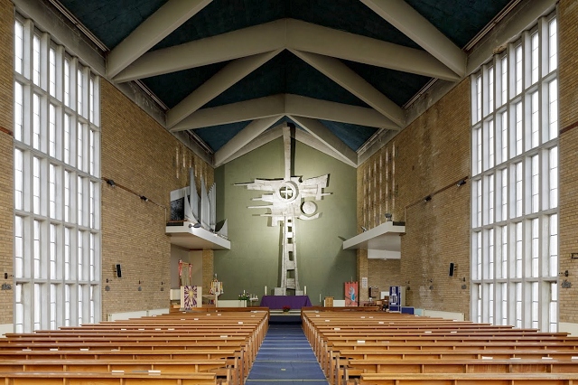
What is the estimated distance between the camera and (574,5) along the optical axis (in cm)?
1263

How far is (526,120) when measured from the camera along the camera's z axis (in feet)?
48.5

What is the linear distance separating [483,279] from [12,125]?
11.6m

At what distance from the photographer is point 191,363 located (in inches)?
258

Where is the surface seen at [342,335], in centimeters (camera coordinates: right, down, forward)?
(86, 229, 1066)

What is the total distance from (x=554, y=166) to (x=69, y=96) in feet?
36.9

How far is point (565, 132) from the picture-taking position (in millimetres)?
12945

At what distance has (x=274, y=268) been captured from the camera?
107 ft

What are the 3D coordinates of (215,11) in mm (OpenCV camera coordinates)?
(-2028, -4989, 18328)

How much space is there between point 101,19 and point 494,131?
10060 millimetres

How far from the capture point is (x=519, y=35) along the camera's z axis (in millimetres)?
15016

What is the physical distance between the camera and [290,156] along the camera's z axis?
32.9 metres

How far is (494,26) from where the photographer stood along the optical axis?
1619cm

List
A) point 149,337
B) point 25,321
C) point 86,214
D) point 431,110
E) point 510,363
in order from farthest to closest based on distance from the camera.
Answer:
1. point 431,110
2. point 86,214
3. point 25,321
4. point 149,337
5. point 510,363

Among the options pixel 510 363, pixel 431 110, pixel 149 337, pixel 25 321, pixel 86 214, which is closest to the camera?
pixel 510 363

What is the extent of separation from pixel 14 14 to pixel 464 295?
1284 cm

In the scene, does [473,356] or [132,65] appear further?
[132,65]

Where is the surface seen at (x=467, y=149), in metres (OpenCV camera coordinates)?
(4.82, -1.16, 17.98)

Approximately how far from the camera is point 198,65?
1892 cm

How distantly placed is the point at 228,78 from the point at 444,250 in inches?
346

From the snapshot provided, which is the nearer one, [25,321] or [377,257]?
[25,321]

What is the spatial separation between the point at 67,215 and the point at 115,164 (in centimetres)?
289

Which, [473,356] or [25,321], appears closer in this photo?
[473,356]
